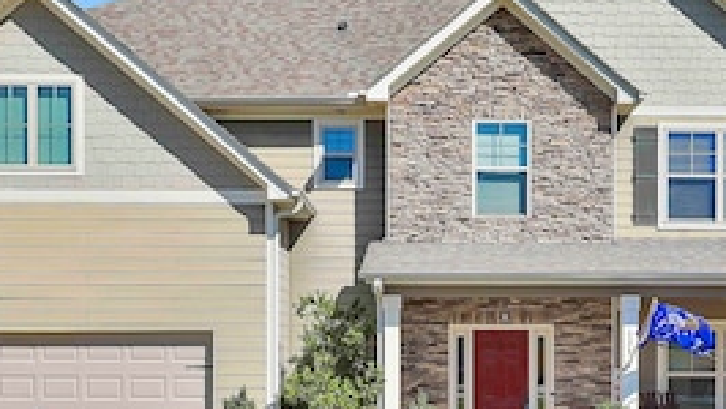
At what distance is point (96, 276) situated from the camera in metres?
16.1

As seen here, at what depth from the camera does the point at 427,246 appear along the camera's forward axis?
56.1 feet

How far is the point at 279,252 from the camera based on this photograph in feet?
54.6

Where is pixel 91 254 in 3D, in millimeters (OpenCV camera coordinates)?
(-3736, 701, 16052)

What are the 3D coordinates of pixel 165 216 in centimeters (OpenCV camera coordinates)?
(-272, 17, 1602)

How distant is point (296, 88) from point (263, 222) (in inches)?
113

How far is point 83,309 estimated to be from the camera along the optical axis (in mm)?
16033

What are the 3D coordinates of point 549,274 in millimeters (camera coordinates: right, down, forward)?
(2518, 936, 15347)

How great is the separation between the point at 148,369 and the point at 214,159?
3.06 m

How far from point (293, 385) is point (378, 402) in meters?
1.22

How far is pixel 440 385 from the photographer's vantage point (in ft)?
58.0

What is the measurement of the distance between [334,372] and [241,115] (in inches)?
168

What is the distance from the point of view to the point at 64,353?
16168mm

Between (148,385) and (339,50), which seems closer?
(148,385)

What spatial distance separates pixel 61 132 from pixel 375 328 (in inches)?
208

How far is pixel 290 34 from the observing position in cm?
1963

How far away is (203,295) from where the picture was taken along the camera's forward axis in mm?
16011

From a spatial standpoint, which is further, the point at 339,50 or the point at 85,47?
the point at 339,50

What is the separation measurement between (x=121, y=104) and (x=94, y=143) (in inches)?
25.4

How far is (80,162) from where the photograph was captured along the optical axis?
52.8ft

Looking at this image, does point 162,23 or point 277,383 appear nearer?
point 277,383
